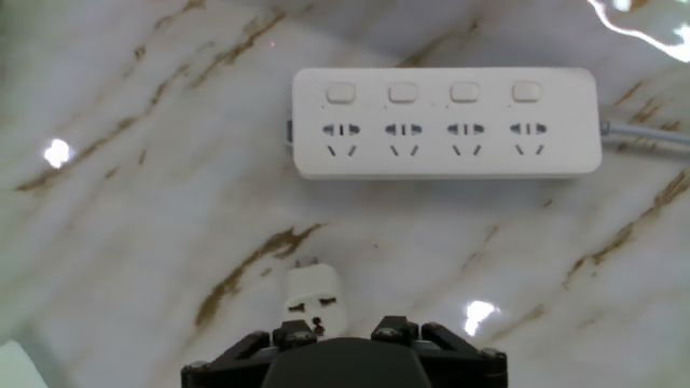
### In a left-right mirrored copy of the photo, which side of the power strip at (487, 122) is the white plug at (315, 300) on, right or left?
right

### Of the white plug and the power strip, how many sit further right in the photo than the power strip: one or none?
none

